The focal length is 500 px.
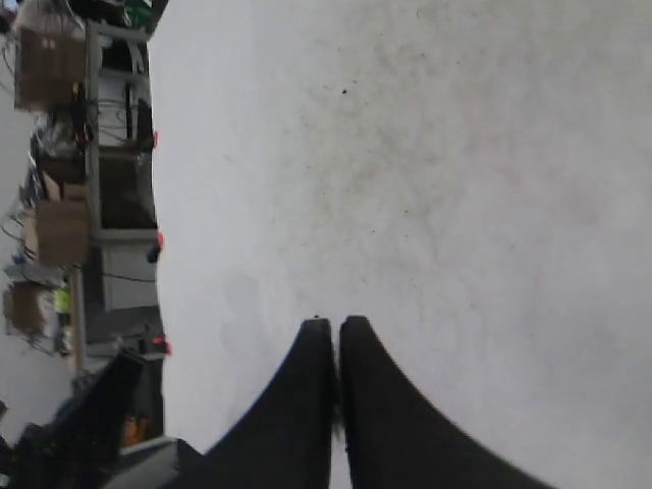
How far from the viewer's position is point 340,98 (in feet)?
1.043

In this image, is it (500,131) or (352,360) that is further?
(500,131)

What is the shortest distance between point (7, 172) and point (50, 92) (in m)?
0.432

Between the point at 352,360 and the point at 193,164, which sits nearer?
the point at 352,360

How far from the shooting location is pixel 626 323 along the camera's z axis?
0.537 ft

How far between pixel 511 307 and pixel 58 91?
247.2cm

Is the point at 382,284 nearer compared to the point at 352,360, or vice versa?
the point at 352,360

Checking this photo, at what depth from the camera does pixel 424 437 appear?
76 mm

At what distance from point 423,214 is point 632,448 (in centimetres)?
12.5

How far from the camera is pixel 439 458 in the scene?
70 millimetres

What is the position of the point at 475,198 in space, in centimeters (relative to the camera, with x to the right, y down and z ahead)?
(6.4, -1.1, 21.9)

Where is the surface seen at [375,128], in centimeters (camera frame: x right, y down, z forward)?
(2.6, -5.4, 28.4)

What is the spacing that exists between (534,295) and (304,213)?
0.601 feet

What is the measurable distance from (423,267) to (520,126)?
0.258 feet

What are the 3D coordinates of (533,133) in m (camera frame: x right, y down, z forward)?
(0.080, -0.035, 0.199)

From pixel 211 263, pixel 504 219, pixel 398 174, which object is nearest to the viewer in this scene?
pixel 504 219

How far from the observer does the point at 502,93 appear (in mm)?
213

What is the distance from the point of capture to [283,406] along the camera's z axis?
0.284 ft

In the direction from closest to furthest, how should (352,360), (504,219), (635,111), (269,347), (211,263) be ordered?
(352,360)
(635,111)
(504,219)
(269,347)
(211,263)

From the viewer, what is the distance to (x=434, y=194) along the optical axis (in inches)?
9.46

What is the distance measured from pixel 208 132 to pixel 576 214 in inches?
16.33

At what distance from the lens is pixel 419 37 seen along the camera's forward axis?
262mm

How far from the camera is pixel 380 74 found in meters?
0.286
